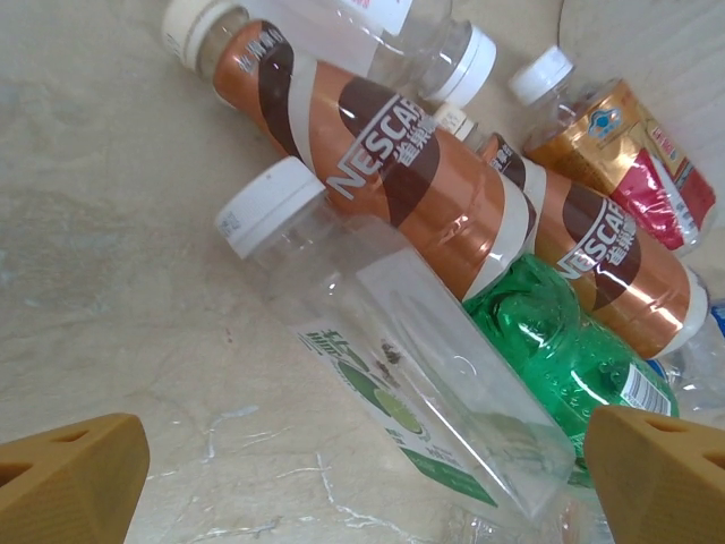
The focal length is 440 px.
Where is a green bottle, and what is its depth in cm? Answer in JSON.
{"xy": [578, 367], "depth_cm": 18.2}
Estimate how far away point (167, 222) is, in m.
0.179
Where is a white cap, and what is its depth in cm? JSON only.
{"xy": [288, 186], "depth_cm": 14.8}
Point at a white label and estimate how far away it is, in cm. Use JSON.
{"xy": [640, 393], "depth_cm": 18.8}
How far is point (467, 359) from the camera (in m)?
0.153
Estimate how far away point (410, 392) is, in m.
0.144
